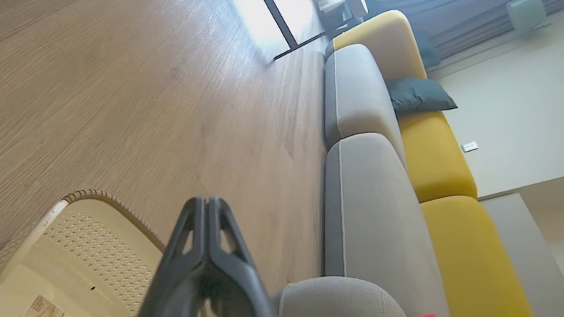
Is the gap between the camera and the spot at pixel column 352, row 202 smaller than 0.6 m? nope
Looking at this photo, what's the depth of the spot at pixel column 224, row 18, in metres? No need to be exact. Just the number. 1.4
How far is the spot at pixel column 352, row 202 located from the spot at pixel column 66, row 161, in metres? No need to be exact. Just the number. 1.2
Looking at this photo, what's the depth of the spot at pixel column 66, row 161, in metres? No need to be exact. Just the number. 0.5
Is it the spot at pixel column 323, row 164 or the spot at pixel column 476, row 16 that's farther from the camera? spot at pixel column 476, row 16
